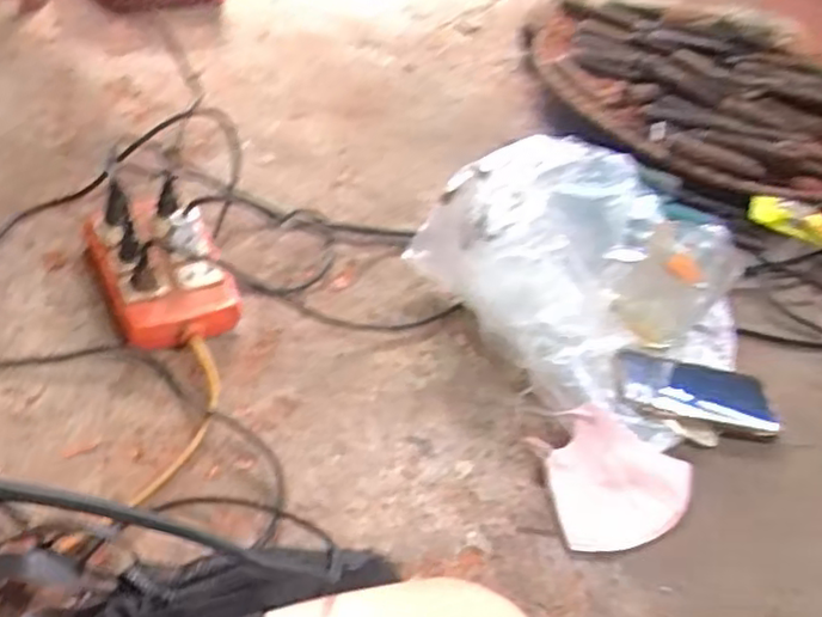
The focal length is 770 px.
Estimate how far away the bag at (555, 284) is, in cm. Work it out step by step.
Edge pixels: (443, 187), (681, 434)
Physical size ≈ 33.2 cm
Size in pixels = √((681 − 443)² + (434 − 187)²) = 343 px
Depth = focal length × physical size ÷ size in pixels = 770 × 33.2 ÷ 343 = 74.5 cm
